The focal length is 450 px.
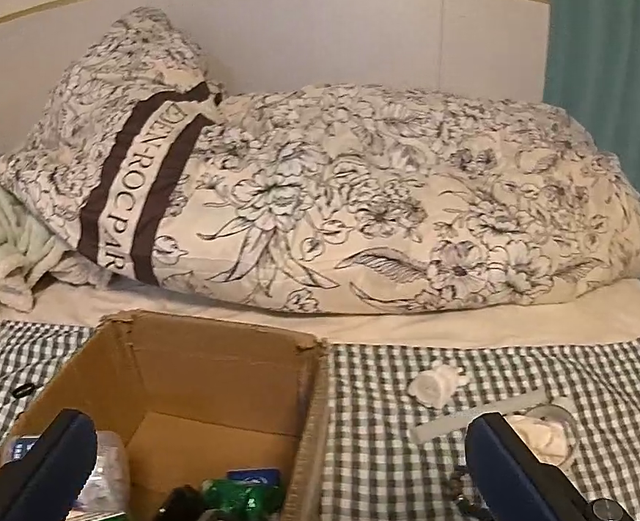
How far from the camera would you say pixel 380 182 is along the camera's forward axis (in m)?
0.706

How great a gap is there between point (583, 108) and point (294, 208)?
45.92 inches

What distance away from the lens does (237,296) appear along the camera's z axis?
0.652 m

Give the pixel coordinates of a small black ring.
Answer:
(24,391)

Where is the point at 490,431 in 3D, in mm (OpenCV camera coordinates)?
(42, 41, 99)

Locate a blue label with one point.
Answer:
[25, 447]

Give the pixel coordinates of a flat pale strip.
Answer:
(445,425)

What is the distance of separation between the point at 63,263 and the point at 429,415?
642 millimetres

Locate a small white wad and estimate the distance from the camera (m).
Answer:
(433, 386), 0.513 m

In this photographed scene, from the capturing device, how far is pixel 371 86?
934mm

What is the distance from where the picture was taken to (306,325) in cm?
66.4

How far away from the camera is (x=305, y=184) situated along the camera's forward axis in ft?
2.224

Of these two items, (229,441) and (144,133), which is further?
(144,133)

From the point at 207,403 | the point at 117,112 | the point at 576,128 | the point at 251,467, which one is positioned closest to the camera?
the point at 251,467

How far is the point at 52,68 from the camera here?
1262 millimetres

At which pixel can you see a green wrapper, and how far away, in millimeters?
[243,496], 347 millimeters

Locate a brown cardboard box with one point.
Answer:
(217, 371)

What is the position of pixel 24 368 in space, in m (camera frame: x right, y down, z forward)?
(-0.421, 0.150, 0.535)

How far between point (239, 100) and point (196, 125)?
0.303 m

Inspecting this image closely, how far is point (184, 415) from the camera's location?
483mm

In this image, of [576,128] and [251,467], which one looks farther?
[576,128]

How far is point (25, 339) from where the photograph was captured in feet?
1.924

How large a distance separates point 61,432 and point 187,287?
583 millimetres
